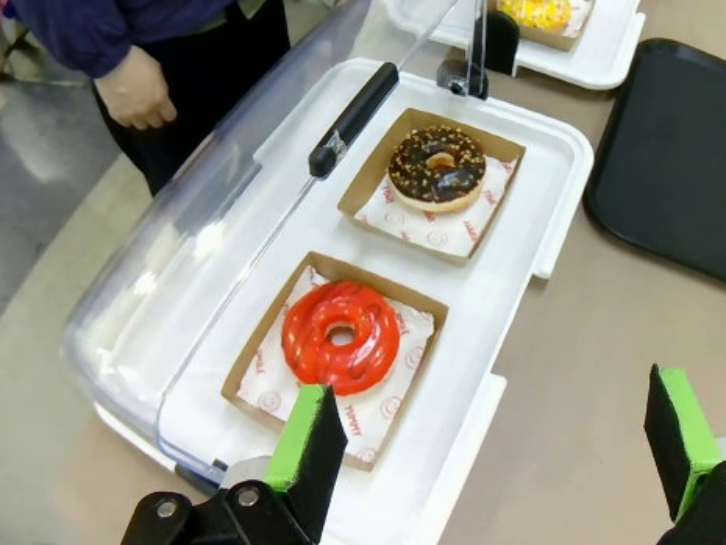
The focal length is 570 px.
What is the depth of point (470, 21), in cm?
51.3
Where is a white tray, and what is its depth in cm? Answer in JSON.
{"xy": [597, 63], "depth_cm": 66.7}
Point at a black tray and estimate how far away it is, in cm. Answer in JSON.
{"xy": [704, 175], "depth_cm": 57.7}
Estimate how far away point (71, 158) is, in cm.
170.8
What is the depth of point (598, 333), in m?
0.476
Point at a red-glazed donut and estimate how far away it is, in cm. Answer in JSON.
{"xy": [353, 366], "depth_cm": 42.0}
